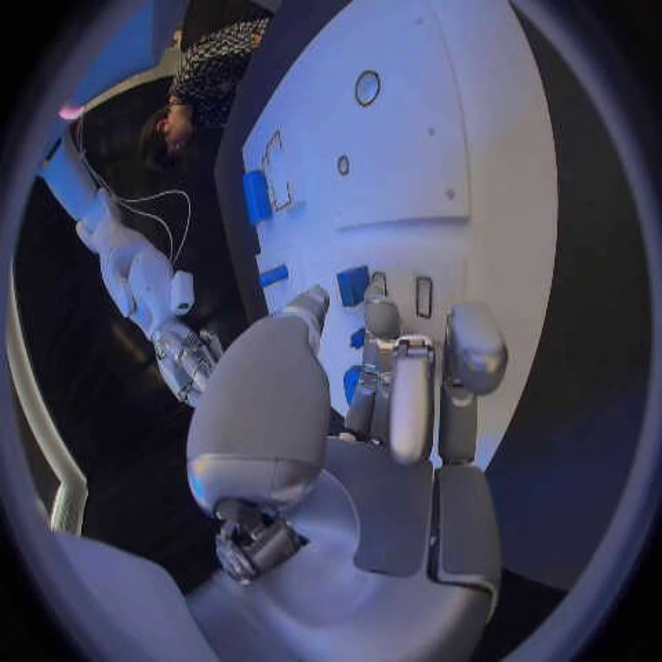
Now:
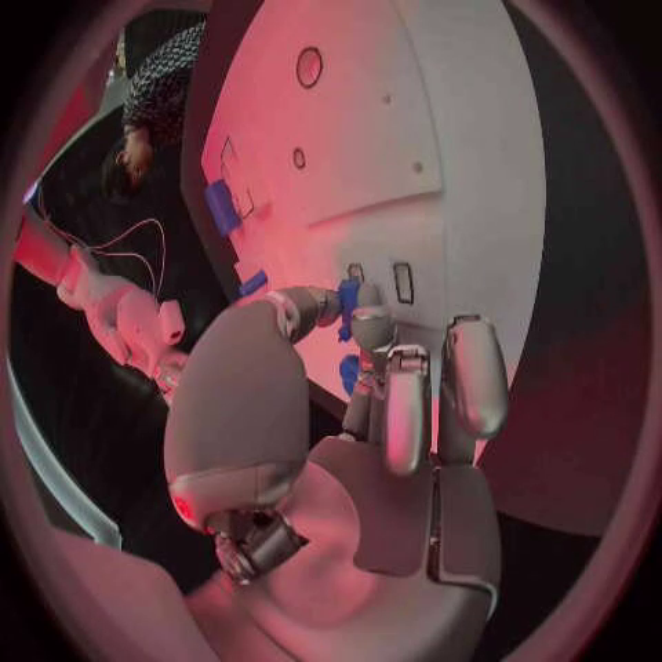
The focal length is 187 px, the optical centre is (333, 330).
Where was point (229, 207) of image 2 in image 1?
[263, 198]
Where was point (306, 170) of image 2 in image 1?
[349, 177]
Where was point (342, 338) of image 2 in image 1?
[354, 345]
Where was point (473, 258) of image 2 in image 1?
[489, 283]
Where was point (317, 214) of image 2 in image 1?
[352, 219]
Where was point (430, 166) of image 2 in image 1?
[461, 194]
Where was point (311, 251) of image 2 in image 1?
[338, 254]
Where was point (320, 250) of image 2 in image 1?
[348, 254]
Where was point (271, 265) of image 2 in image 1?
[294, 261]
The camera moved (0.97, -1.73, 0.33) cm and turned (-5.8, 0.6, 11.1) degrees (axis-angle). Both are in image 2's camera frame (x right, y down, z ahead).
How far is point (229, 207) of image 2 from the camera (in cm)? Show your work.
Same point in image 1: (263, 198)
Lens distortion: too large to triangulate
Depth by eye ≈ 19.9 cm
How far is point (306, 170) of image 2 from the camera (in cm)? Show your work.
Same point in image 1: (349, 177)
Lens distortion: too large to triangulate
Depth by eye ≈ 11.2 cm
